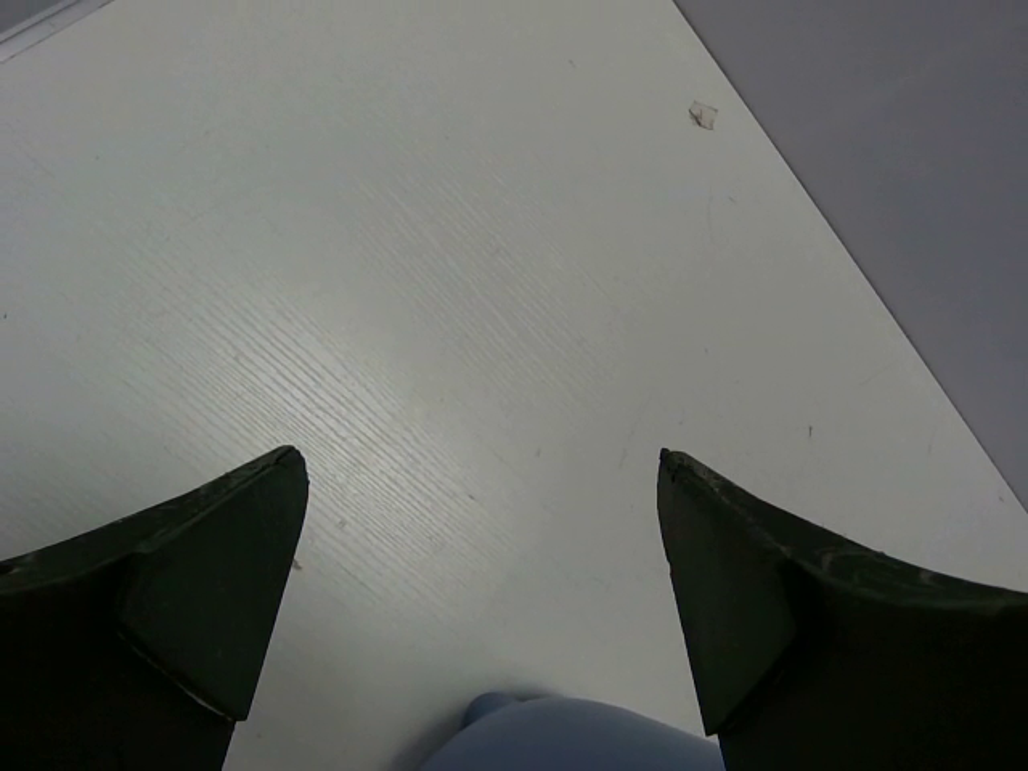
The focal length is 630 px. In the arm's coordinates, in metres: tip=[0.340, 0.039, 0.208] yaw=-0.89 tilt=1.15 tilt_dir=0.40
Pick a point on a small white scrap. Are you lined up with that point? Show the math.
Small white scrap: at (704, 113)
Going straight down, the gripper lands at: (293, 486)
Offset right in the picture ≈ 0.288 m
Offset up in the picture ≈ 0.292 m
Picture right, in the arm's axes = (cos(yaw), sin(yaw)) = (cos(-0.89), sin(-0.89)) = (0.629, -0.777)
Picture up, in the arm's axes = (-sin(yaw), cos(yaw)) = (0.777, 0.629)
Move = offset right × picture right + offset up × picture up = 0.288 × (0.629, -0.777) + 0.292 × (0.777, 0.629) = (0.408, -0.040) m
New position = tip + move = (0.340, 0.039) + (0.408, -0.040) = (0.748, -0.001) m
Length of the move = √(0.408² + (-0.040)²) = 0.410 m
Lined up (within 0.02 m)? 0.410 ≥ 0.02, so no
